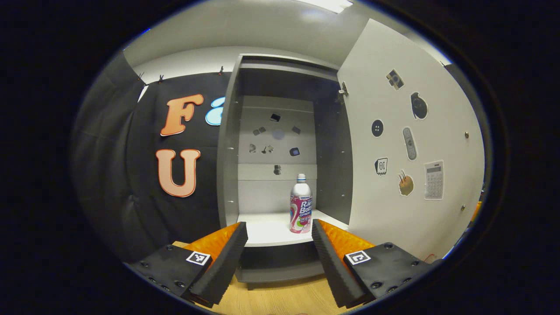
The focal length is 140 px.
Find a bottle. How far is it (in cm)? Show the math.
Position in the image: (300, 196)
Opposite edges: (290, 203), (312, 203)
Size in the image = 312 - 290 = 22 px
Physical size ≈ 5.9 cm
Depth = focal length × physical size / size in the image = 140 × 5.9 / 22 = 37.5 cm
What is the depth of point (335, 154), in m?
0.458
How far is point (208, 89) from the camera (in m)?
0.682
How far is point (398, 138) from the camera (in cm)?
20.0
